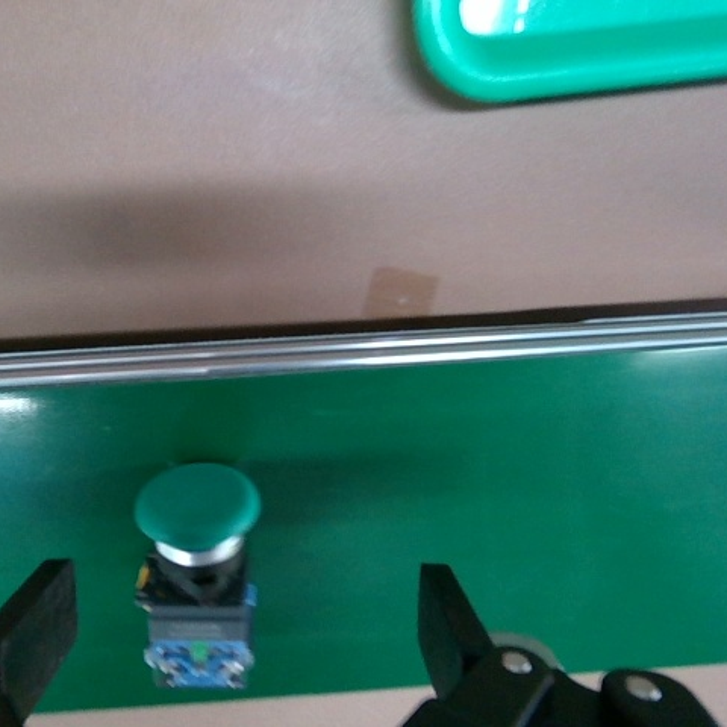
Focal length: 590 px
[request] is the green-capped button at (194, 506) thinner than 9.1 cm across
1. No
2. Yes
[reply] 2. Yes
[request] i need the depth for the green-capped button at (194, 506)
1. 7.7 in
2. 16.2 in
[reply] 1. 7.7 in
